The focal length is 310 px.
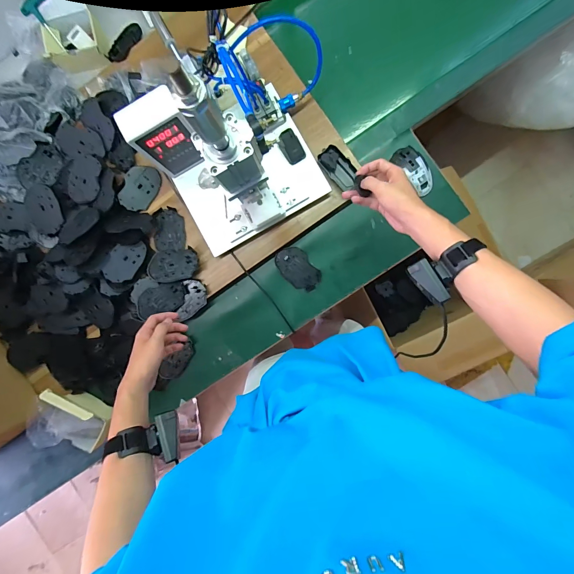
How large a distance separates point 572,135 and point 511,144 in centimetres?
23.7

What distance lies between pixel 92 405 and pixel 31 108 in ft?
2.37

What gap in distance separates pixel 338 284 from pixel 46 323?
2.239 feet

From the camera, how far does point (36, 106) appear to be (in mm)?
745

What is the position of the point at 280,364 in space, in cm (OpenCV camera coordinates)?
(-1.1, 13.4, 54.2)

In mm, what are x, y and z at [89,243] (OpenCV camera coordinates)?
(-447, -98, 705)

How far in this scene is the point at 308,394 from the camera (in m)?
0.43

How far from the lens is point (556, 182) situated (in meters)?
1.32

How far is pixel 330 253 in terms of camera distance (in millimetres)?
745

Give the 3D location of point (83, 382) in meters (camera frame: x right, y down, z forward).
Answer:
(-0.487, 0.230, 0.748)

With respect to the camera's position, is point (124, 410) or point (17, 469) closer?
point (124, 410)

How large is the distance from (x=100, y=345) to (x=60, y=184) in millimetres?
393

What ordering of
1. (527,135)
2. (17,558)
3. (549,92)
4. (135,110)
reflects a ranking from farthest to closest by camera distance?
1. (17,558)
2. (527,135)
3. (549,92)
4. (135,110)

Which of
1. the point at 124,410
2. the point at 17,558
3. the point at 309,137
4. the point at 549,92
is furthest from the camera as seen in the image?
the point at 17,558

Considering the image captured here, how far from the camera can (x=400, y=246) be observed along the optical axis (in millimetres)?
746

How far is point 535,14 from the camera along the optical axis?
0.72 meters

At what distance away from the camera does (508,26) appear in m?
0.73

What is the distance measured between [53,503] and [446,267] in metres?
2.13

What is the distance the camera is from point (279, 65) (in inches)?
28.96

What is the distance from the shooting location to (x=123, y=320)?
0.71m

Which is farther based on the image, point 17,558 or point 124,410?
point 17,558

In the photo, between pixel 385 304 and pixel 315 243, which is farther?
pixel 385 304

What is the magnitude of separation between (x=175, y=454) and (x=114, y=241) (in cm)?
49.6
